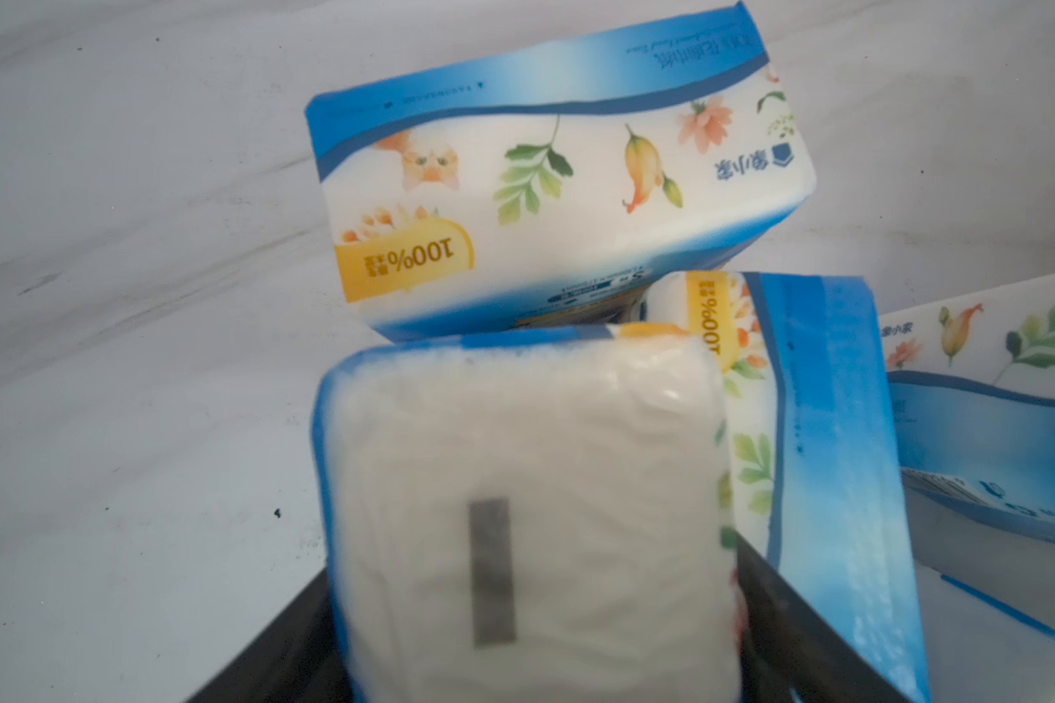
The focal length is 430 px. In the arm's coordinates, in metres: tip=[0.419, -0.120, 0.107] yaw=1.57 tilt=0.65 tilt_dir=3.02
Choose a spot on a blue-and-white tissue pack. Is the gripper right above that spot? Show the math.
Blue-and-white tissue pack: at (813, 492)
Where the gripper would land: (550, 557)
Gap right in the picture ≈ 0.067 m
Gap up in the picture ≈ 0.010 m
Picture right, in the arm's axes = (cos(yaw), sin(yaw)) = (cos(1.57), sin(1.57)) = (0.001, 1.000)
Picture up, in the arm's axes = (-sin(yaw), cos(yaw)) = (-1.000, 0.001)
Move = gap right × picture right + gap up × picture up = 0.067 × (0.001, 1.000) + 0.010 × (-1.000, 0.001) = (-0.010, 0.067) m
New position = tip + move = (0.419, -0.120) + (-0.010, 0.067) = (0.409, -0.053) m
Distance to move = √((-0.010)² + 0.067²) = 0.068 m
Lined up (within 0.02 m)? 0.068 ≥ 0.02, so no
